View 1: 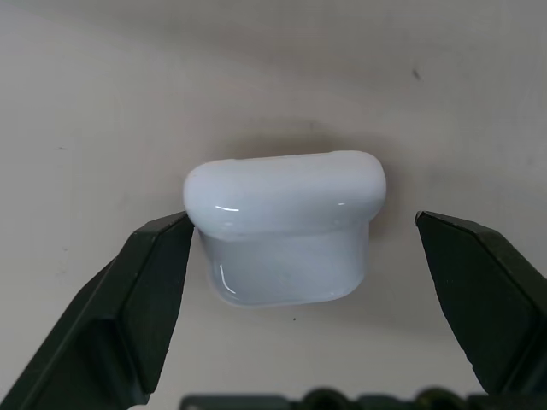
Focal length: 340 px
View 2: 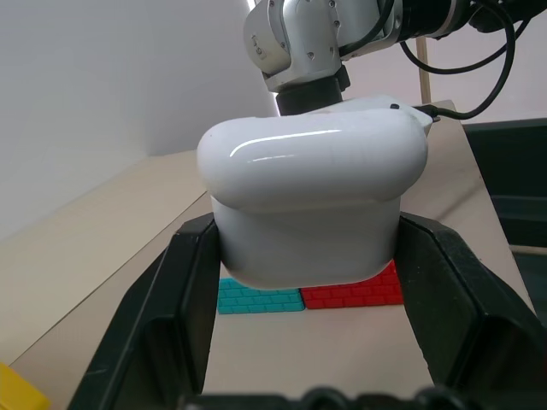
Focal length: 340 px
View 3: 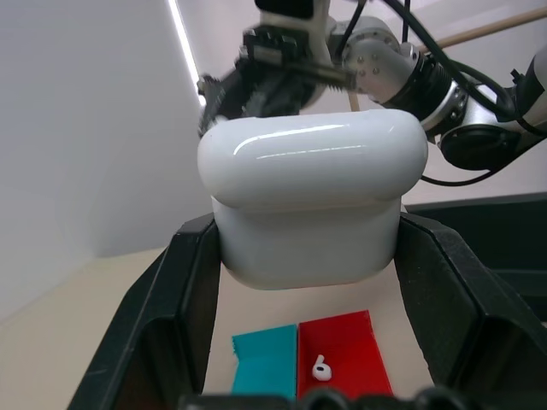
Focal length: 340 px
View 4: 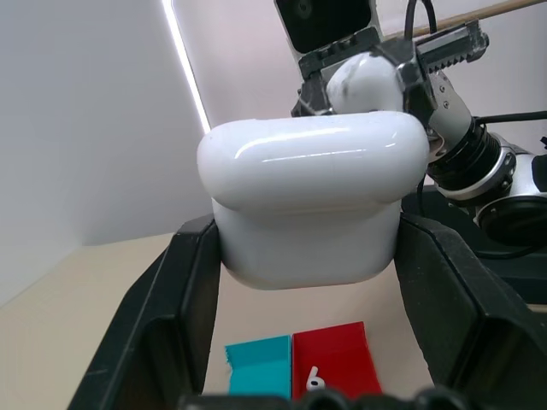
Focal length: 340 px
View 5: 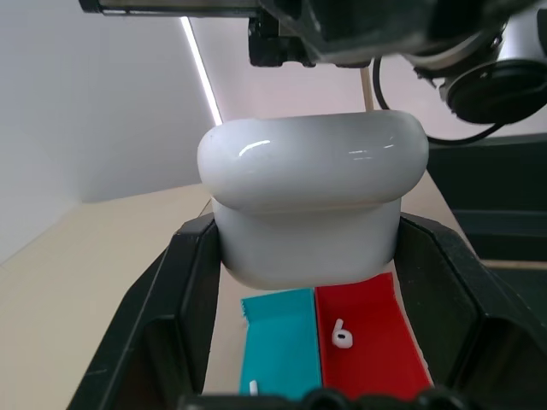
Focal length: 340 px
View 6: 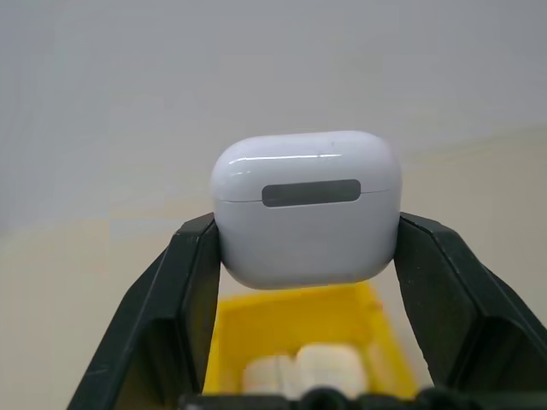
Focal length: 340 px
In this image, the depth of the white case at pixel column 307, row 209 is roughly 8.4 cm.
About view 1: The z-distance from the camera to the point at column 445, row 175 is 10.1 cm.
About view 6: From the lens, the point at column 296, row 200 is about 8.3 cm away.
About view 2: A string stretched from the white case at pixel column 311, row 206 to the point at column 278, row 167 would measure 1.3 cm.
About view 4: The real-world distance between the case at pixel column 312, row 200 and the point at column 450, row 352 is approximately 4.1 cm.
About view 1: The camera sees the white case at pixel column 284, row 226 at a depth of 8.3 cm.
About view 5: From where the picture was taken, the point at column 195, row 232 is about 8.1 cm away.
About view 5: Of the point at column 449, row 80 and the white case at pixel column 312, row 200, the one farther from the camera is the point at column 449, row 80.
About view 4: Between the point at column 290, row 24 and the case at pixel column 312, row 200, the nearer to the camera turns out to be the case at pixel column 312, row 200.
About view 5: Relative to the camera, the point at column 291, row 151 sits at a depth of 7.0 cm.
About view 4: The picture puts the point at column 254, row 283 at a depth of 9.6 cm.
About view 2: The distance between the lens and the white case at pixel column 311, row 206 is 7.8 cm.
